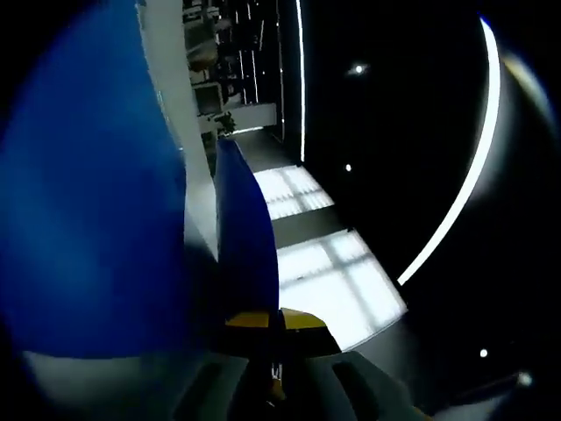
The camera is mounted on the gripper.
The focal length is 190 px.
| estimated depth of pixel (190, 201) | 0.3 m |
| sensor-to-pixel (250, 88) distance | 5.7 m |
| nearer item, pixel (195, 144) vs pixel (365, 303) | pixel (195, 144) |
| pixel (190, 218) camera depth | 0.3 m |
